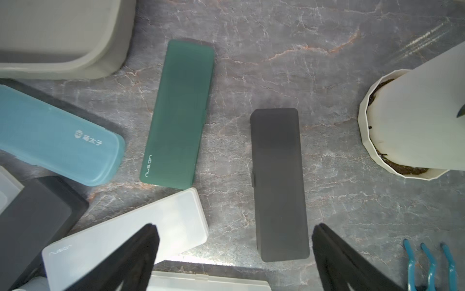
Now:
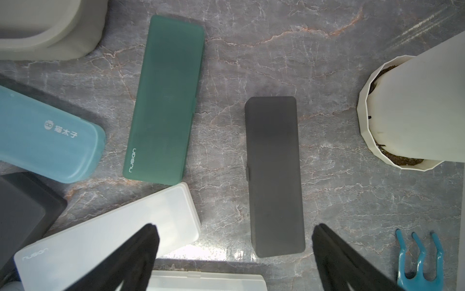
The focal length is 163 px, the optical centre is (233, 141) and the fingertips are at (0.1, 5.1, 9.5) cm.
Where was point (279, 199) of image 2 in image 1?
[283, 205]
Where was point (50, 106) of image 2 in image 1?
[80, 118]
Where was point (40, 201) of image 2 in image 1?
[68, 202]
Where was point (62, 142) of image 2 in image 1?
[88, 149]
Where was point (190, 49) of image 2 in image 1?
[201, 68]
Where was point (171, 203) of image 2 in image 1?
[181, 207]
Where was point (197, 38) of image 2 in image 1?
[207, 59]
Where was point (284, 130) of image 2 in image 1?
[287, 139]
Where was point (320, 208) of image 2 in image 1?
[324, 216]
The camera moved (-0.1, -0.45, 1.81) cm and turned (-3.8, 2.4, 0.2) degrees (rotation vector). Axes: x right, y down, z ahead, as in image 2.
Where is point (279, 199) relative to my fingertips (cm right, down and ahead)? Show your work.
In image 1: (283, 205)
Lens distortion: small
Without the rotation = (283, 205) rotated by (3.8, -2.4, -0.2) degrees = (275, 192)
Disparity in y = 192 - 199 = -7 px, too small to triangulate
Estimated depth: about 22.0 cm
Right of the camera: about 6.2 cm
Down from the camera: about 7.2 cm
From the fingertips = (right, down, depth) - fingertips = (6.2, 7.2, 22.0) - (0.1, 5.1, 9.5) = (6.1, 2.1, 12.5) cm
If I closed now, would that point be between the fingertips? no
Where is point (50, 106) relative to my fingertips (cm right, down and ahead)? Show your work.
In image 1: (80, 118)
Lens distortion: small
Without the rotation = (80, 118) rotated by (3.8, -2.4, -0.2) degrees = (65, 106)
Disparity in x = 65 - 50 = 15 px
Pixels from centre = 65 - 233 = -168 px
Depth = (focal length * move right - pixels from centre * move ahead) / disparity = (163 * (-0.1) - (-168) * 1.81) / 15 = (-16.3 - (-304.08)) / 15 = 287.78 / 15 = 19.2 cm
Right of the camera: about -21.7 cm
Down from the camera: about -3.9 cm
From the fingertips = (right, down, depth) - fingertips = (-21.7, -3.9, 19.2) - (0.1, 5.1, 9.5) = (-21.8, -9.0, 9.7) cm
If I closed now, would that point be between the fingertips? no
